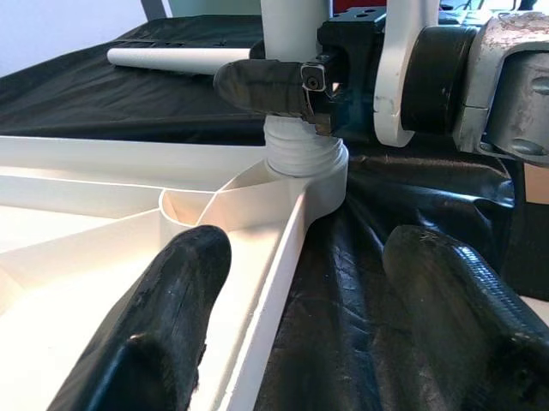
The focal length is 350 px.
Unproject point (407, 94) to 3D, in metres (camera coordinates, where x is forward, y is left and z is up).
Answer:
(0.132, -0.049, 0.043)

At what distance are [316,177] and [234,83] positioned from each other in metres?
0.07

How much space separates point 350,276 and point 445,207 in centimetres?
7.5

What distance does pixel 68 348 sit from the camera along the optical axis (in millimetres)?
166

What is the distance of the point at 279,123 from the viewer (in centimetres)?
18.4

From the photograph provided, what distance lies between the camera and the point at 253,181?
0.699ft

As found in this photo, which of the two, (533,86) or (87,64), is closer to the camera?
(533,86)

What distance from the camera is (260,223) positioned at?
208 millimetres

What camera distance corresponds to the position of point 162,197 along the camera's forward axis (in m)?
0.20

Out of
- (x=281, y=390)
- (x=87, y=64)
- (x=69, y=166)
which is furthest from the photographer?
(x=87, y=64)

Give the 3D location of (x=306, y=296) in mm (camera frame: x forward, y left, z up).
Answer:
(170, -14, -44)

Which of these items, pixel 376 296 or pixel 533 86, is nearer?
pixel 533 86

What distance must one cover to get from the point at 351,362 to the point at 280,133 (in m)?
0.12

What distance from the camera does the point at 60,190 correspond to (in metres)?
0.24

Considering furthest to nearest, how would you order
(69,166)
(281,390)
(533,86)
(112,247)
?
(69,166) → (112,247) → (281,390) → (533,86)

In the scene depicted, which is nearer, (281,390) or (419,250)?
(419,250)

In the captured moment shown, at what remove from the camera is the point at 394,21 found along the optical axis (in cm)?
12.6

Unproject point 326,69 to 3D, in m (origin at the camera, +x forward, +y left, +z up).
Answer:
(0.135, -0.019, 0.054)

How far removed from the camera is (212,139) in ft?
0.97

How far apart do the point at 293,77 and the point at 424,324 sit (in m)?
0.11

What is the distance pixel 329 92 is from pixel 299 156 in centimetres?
5.6

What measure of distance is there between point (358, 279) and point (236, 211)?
3.10 inches

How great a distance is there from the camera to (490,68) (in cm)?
11.5
